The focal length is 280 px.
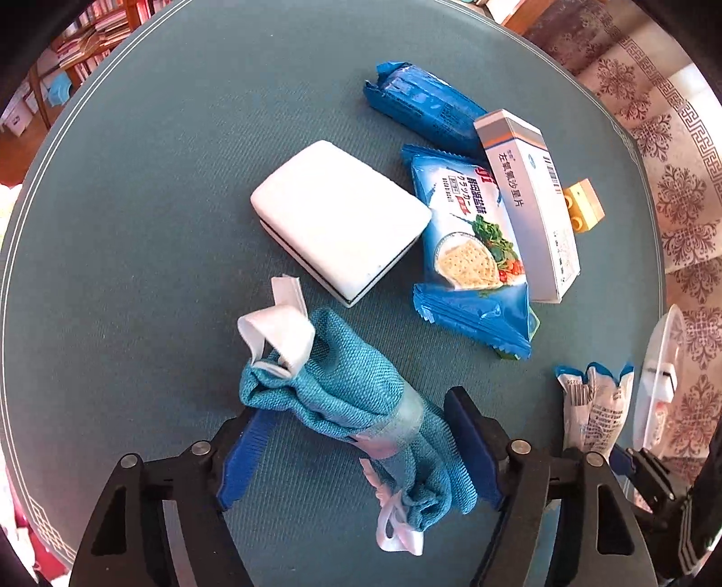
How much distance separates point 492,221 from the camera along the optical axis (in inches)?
4.54

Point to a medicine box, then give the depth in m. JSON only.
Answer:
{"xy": [528, 194], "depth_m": 0.111}

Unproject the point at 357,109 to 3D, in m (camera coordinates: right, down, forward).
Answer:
(-0.003, -0.129, 0.138)

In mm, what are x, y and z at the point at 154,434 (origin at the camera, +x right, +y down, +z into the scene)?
(-110, 62, 107)

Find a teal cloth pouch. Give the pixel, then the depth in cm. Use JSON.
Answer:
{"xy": [348, 389], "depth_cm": 8.9}

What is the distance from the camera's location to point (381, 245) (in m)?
0.101

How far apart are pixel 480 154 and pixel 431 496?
0.569 ft

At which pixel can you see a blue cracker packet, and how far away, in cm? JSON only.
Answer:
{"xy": [469, 244], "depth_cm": 11.0}

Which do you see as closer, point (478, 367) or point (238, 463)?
point (238, 463)

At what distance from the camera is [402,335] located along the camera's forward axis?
0.137 m

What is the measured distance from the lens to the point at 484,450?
74mm

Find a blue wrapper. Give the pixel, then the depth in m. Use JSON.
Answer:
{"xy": [424, 109], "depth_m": 0.123}

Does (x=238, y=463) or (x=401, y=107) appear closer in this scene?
(x=238, y=463)

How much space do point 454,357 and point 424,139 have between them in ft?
0.431

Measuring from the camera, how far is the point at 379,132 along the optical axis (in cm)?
13.9

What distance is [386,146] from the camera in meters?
0.140

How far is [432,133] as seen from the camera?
0.442ft

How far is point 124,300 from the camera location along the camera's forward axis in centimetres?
10.7

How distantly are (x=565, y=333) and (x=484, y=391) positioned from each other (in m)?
0.085

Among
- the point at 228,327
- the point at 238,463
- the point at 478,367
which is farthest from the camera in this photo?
the point at 478,367

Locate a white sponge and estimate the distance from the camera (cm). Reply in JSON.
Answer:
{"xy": [339, 217], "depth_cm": 10.1}

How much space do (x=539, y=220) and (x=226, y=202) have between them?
0.158 meters
